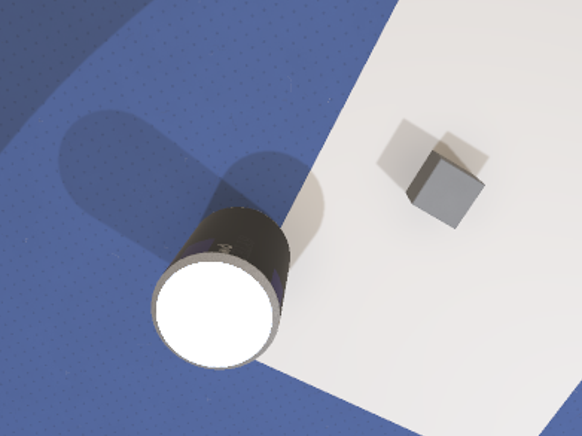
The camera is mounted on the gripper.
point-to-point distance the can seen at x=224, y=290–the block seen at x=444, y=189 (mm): 159
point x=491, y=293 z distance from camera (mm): 441
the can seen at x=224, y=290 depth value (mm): 334
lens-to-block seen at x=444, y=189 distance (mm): 387
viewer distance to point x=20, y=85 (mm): 422
